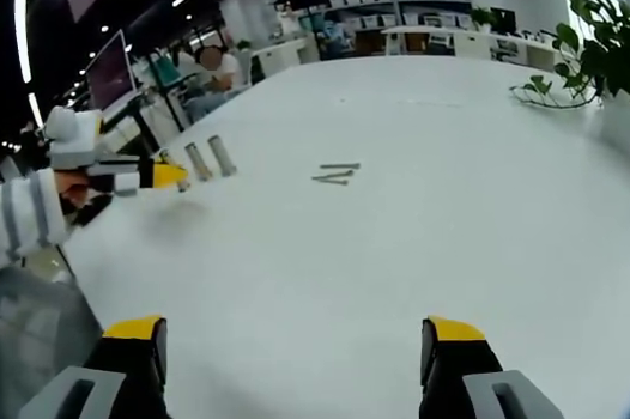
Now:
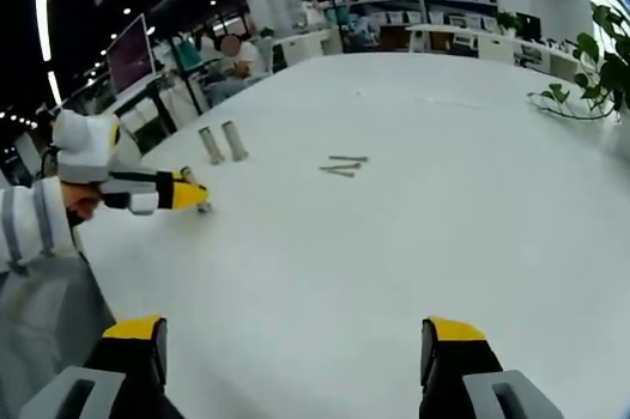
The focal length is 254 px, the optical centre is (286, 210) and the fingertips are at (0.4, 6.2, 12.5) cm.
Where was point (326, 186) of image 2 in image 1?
[318, 195]
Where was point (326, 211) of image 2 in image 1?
[322, 221]
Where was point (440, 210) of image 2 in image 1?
[435, 210]
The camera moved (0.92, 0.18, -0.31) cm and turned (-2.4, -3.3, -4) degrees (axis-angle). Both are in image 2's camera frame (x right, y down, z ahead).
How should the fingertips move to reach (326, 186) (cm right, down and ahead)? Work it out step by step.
Match in image 1: (318, 195)
Lens distortion: small
Corrected for the turn = (318, 195) rotated by (2.4, 3.3, 4) degrees = (334, 187)
Disparity in x = 334 − 326 = 8 px, too small to triangulate
Depth ≈ 28.8 cm
Right of the camera = (x − centre x) × depth / focal length = (326 − 286) × 28.8 / 254 = 4.5 cm
Down from the camera = (y − centre y) × depth / focal length = (186 − 210) × 28.8 / 254 = -2.7 cm
Offset = (right, down, depth) − fingertips = (4.5, -2.7, 28.8) − (0.4, 6.2, 12.5) = (4.1, -8.9, 16.3) cm
Is that point where the fingertips would close? no
